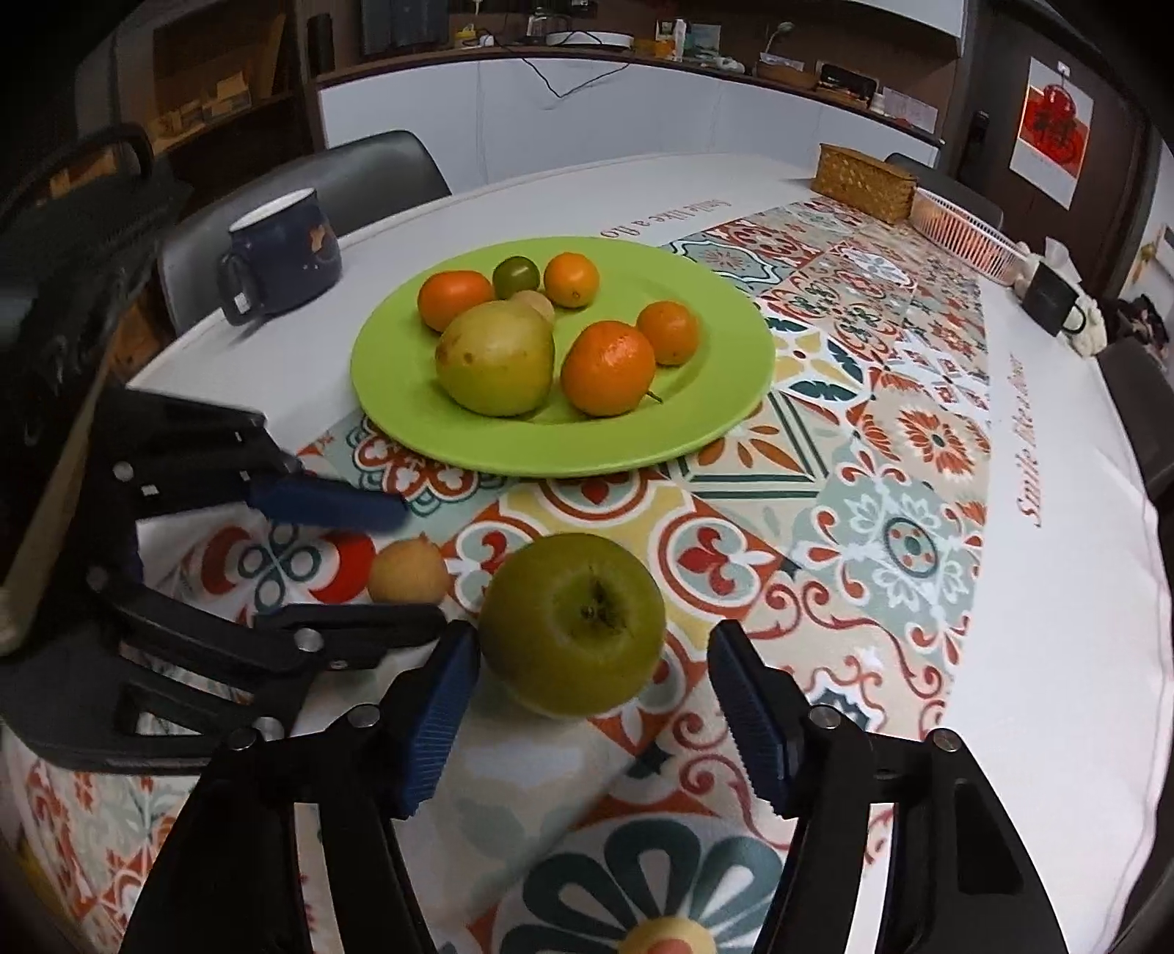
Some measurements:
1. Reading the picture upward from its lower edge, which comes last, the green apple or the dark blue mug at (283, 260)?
the dark blue mug
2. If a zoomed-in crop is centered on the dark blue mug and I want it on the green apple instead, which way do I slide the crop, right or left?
right
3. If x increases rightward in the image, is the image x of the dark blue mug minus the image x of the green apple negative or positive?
negative
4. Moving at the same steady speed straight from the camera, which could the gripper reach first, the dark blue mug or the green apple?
the green apple
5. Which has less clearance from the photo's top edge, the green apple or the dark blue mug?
the dark blue mug
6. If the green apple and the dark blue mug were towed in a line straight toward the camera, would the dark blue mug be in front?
no
